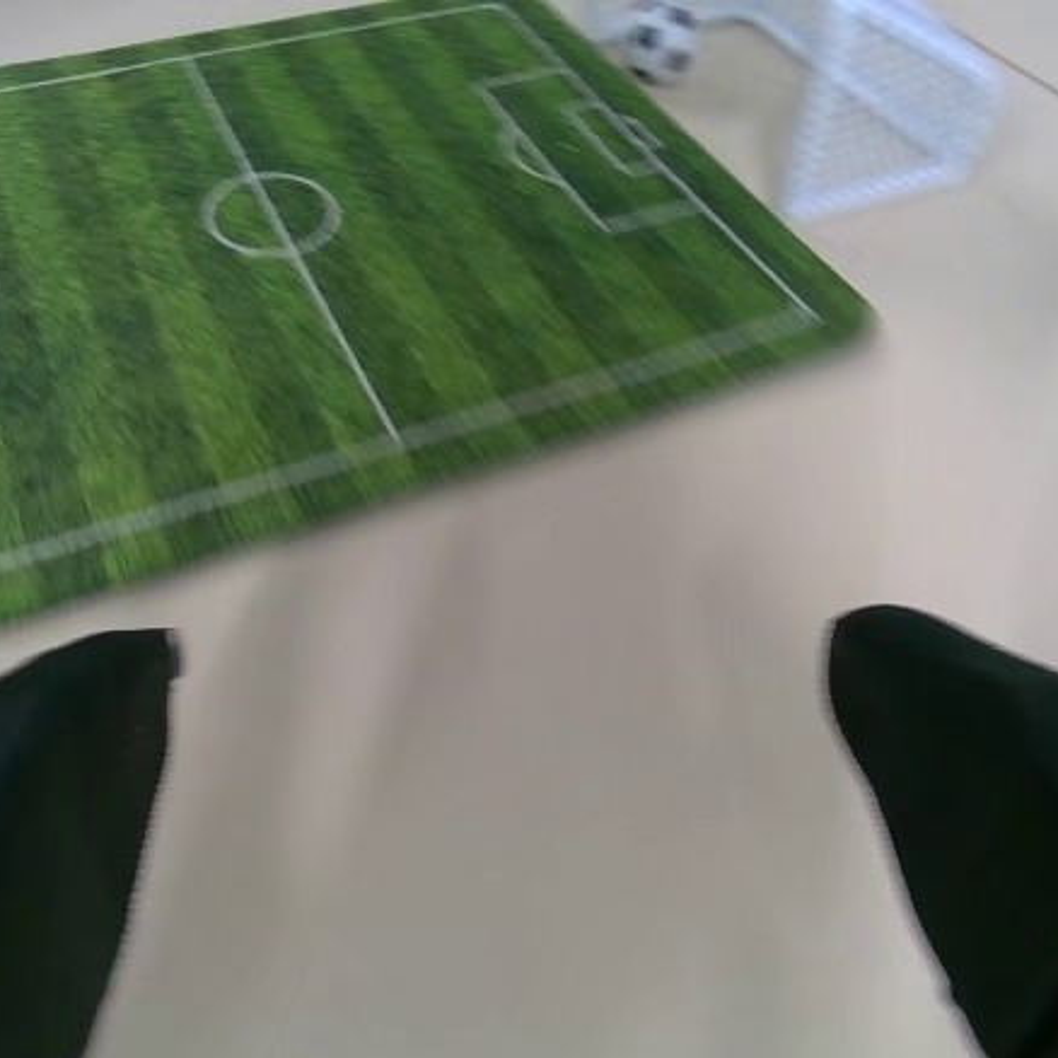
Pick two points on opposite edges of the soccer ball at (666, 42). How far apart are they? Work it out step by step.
Actual size ≈ 2.3 cm
Endpoints: (621, 42), (696, 42)
Size in pixels = 696 - 621 = 75 px
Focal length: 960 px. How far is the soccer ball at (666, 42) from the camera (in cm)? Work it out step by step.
Distance from the camera = focal length * actual size / size in pixels = 960 * 2.3 / 75 = 29.4 cm
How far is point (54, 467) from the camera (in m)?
0.185
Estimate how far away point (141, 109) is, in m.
0.260
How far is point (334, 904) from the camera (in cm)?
13.8
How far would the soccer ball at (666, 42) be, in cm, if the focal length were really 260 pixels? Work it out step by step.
Distance from the camera = focal length * actual size / size in pixels = 260 * 2.3 / 75 = 8.0 cm
